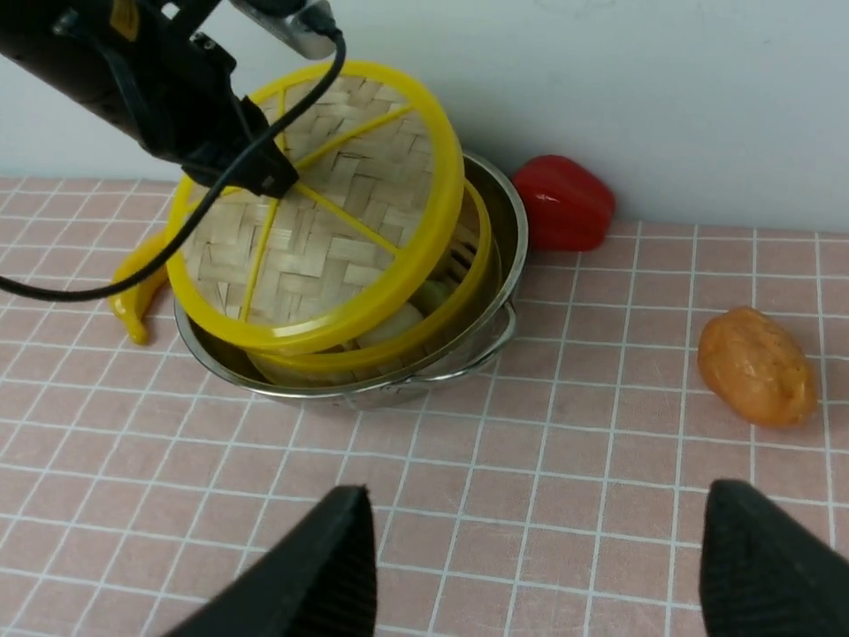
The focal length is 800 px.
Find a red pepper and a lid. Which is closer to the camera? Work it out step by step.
Red pepper: at (567, 197), depth ≈ 65.4 cm
Lid: at (300, 266), depth ≈ 52.5 cm
Comparison: 52.5 < 65.4
Closer: lid
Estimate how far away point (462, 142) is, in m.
0.70
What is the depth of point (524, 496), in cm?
55.8
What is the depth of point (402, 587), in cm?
53.2
